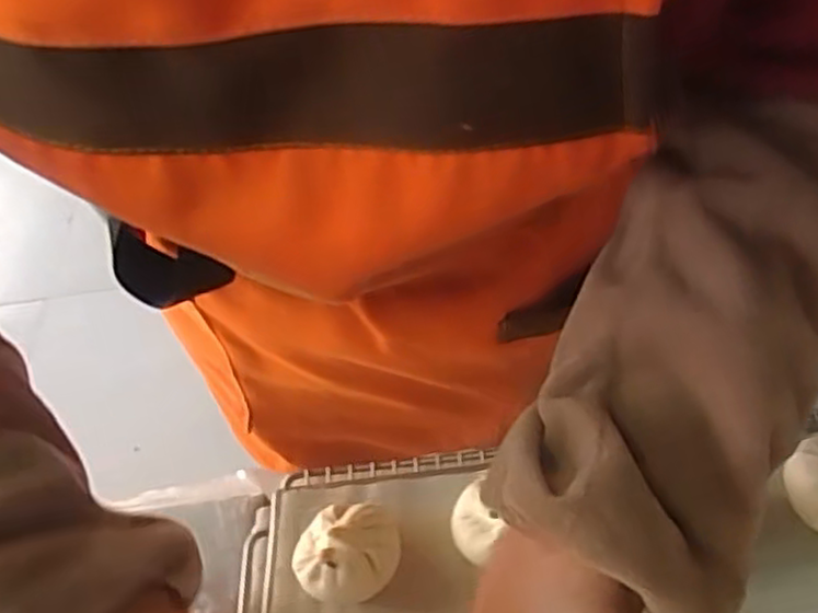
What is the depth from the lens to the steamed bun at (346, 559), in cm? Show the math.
Edge pixels: (292, 554), (401, 554)
Physical span across the line of sight ≈ 6.0 cm
Apparent span = 401 - 292 = 109 px
Focal length ≈ 760 px
Distance from the camera = focal length · physical span / apparent span = 760 · 6.0 / 109 = 41.8 cm
